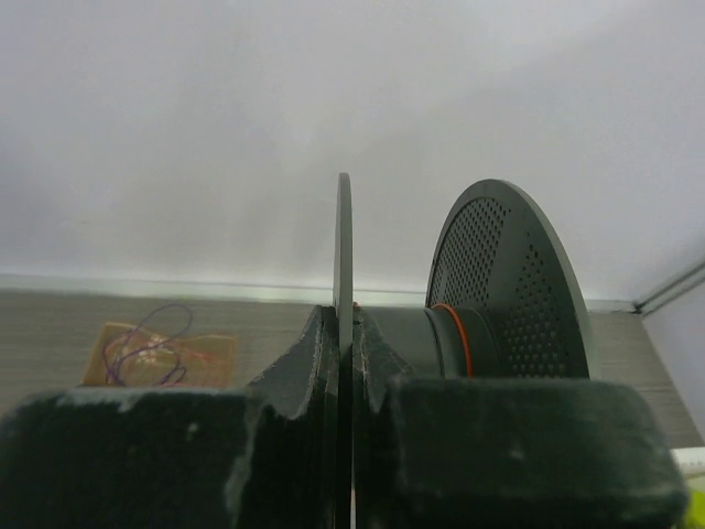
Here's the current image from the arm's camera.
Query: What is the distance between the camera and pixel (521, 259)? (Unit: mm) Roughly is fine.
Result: 153 millimeters
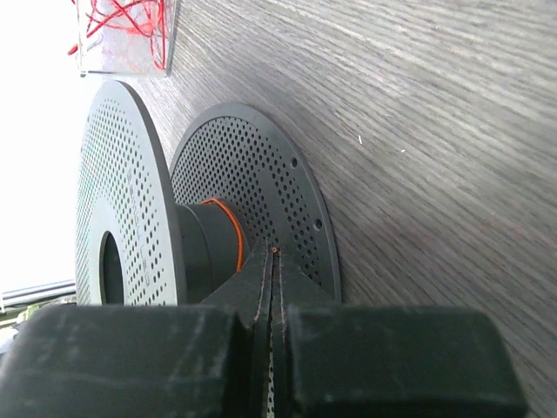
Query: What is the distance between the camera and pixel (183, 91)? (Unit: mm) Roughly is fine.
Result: 257 millimeters
